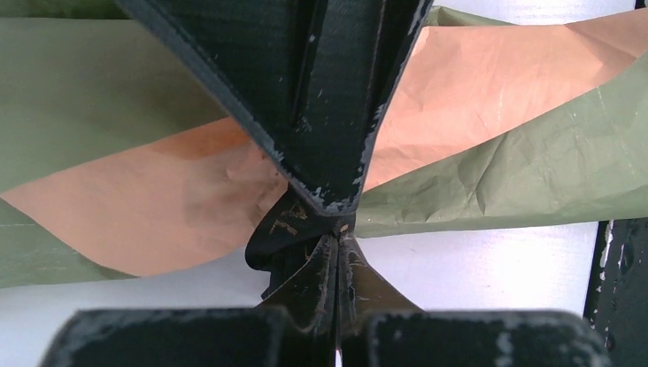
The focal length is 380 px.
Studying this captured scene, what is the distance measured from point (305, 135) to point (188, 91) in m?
0.084

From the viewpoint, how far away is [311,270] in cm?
10.2

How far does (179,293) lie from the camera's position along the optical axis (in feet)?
0.828

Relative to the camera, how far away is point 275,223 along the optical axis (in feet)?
0.459

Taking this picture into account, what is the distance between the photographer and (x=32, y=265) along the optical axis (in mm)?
214

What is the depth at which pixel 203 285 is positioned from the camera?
0.249 meters

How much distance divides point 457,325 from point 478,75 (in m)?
0.149

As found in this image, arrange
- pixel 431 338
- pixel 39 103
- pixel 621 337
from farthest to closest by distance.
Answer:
pixel 621 337 → pixel 39 103 → pixel 431 338

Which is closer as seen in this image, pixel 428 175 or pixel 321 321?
pixel 321 321

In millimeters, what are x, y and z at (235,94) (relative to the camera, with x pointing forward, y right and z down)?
(75, -17, -17)

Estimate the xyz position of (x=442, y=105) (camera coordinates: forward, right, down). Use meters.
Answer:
(0.158, 0.050, -0.032)

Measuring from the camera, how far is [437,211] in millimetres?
177

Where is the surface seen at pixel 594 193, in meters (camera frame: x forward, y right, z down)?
(0.173, 0.129, 0.005)

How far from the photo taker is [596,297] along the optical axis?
211 millimetres

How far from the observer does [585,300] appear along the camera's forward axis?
21.3 centimetres

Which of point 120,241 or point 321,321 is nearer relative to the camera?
point 321,321

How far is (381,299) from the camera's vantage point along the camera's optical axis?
0.082 m

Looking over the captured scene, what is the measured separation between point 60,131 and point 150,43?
0.046 metres

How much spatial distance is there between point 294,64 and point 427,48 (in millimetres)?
108

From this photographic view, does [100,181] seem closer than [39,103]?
No

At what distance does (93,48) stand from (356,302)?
0.459ft

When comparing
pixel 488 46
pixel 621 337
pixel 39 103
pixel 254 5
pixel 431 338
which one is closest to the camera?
pixel 431 338

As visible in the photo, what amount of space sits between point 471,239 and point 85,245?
0.204 metres
